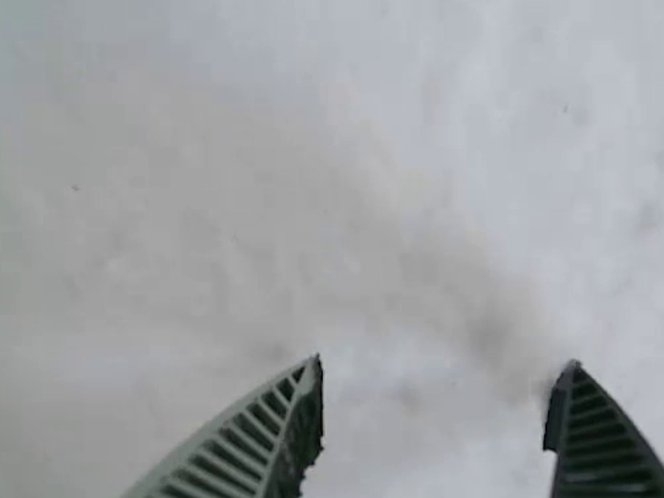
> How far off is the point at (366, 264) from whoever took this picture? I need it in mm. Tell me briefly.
From where the picture was taken, the point at (366, 264) is about 126 mm away.
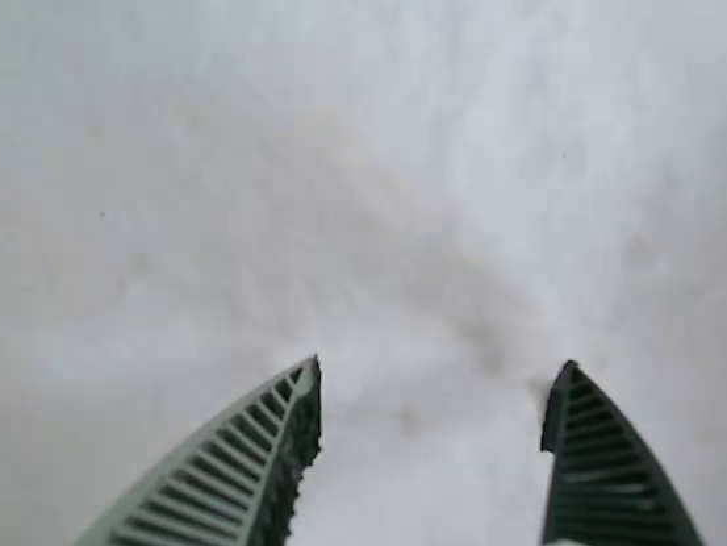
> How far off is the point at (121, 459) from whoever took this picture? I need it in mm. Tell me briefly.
From where the picture was taken, the point at (121, 459) is about 144 mm away.
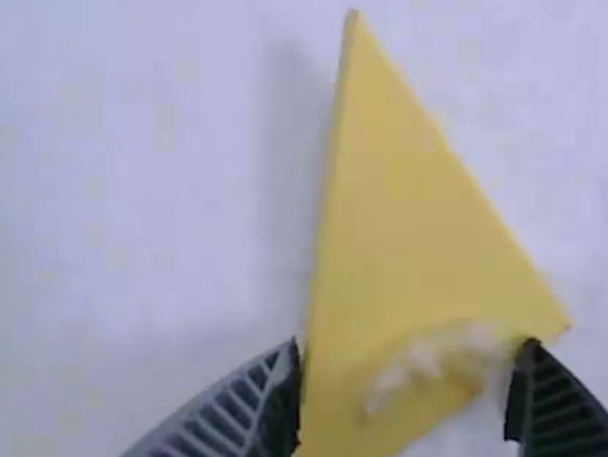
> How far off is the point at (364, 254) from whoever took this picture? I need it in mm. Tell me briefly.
From where the picture was taken, the point at (364, 254) is about 125 mm away.
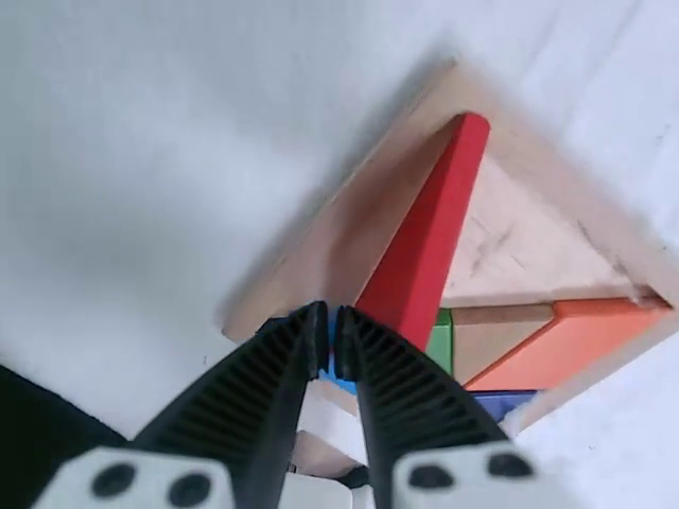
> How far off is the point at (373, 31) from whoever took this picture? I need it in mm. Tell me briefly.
From where the picture was taken, the point at (373, 31) is about 126 mm away.
